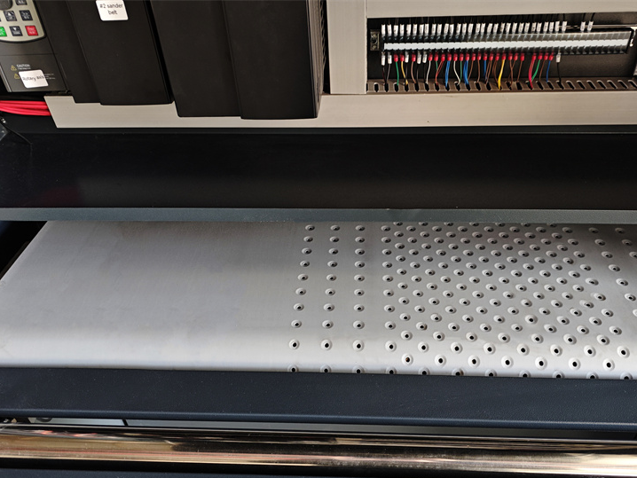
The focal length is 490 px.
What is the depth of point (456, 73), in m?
0.602
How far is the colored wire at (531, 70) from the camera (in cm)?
59.4
